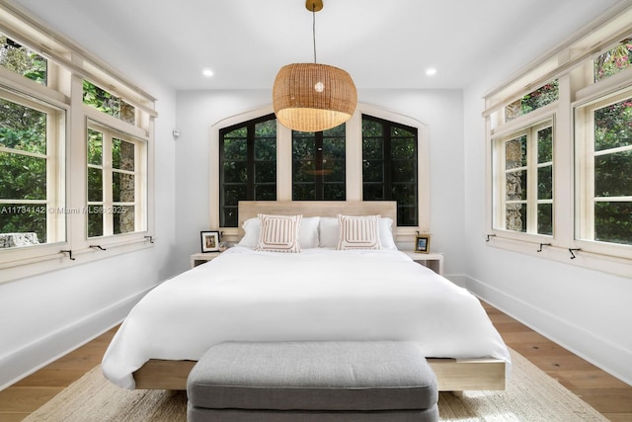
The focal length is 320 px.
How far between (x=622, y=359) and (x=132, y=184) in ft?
13.5

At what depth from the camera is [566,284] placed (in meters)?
2.43

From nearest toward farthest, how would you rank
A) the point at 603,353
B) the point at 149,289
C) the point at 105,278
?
1. the point at 603,353
2. the point at 105,278
3. the point at 149,289

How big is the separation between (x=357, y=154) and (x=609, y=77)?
94.8 inches

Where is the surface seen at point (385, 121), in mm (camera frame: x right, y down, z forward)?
(883, -1140, 4113)

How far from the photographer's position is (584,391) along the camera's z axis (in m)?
1.81

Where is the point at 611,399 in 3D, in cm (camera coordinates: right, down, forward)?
(158, 101, 173)

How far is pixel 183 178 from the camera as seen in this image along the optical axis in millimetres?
4082

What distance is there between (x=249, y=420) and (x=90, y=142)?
2548mm

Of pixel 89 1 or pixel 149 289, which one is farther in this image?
pixel 149 289

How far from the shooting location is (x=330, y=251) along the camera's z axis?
10.5 ft

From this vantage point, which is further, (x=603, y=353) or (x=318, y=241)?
(x=318, y=241)

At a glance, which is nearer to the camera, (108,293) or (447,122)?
(108,293)

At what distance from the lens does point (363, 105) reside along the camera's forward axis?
13.3 ft

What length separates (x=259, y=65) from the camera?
134 inches

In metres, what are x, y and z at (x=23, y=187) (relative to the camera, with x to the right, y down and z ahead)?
(-1.88, -0.15, 2.08)

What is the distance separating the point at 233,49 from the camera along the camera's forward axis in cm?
307

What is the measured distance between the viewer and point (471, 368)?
1.61 meters

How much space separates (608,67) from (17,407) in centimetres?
405

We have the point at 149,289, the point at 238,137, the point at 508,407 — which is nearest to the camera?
the point at 508,407

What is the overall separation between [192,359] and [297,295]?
1.98ft

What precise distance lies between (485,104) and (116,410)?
13.3 feet

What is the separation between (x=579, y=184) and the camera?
2338 millimetres
